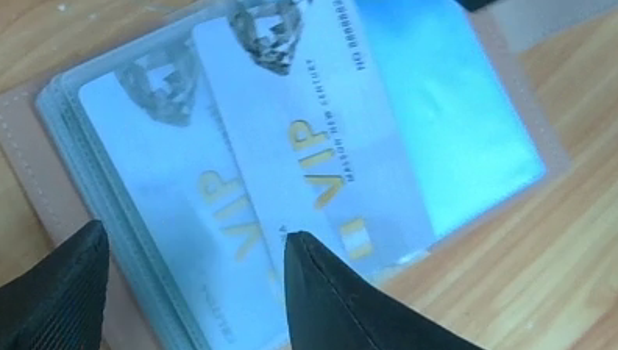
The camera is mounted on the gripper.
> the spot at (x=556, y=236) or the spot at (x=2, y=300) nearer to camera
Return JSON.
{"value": "spot at (x=2, y=300)"}
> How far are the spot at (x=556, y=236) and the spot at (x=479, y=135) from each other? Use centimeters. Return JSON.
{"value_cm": 5.1}
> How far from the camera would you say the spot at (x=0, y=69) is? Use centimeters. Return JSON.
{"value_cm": 17.9}
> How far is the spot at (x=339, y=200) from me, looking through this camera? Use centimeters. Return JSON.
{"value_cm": 20.3}
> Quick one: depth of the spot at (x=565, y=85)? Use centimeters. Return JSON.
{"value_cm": 25.3}
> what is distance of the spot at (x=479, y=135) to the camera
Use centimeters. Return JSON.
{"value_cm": 22.7}
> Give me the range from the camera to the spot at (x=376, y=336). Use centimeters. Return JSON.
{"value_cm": 9.0}
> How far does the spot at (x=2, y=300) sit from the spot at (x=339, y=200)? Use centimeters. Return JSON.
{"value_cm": 12.2}
